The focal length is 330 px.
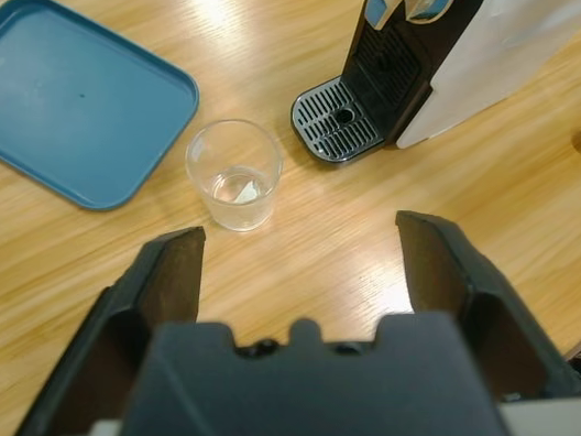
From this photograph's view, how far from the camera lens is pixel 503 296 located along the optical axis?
72mm

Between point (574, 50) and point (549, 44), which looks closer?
point (549, 44)

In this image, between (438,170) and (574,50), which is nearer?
(438,170)

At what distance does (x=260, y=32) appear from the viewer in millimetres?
395

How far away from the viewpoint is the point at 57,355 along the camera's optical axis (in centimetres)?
27.2

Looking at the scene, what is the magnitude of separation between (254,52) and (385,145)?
0.179m

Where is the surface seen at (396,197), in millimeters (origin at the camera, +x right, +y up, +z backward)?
(113, 21, -350)

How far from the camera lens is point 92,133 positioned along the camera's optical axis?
33.6 centimetres

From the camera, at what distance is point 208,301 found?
29.9cm

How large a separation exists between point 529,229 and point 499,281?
0.349m

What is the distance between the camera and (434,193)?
35.6cm

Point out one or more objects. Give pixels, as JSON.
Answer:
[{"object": "clear glass", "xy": [236, 174]}]

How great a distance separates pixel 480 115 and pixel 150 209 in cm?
38.1

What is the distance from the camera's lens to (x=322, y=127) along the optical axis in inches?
13.48

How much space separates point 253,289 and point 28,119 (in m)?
0.278

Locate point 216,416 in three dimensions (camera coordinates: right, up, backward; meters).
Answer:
(-0.010, -0.028, -0.043)

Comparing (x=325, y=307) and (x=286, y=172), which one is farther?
(x=286, y=172)

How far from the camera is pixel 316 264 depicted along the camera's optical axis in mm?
319
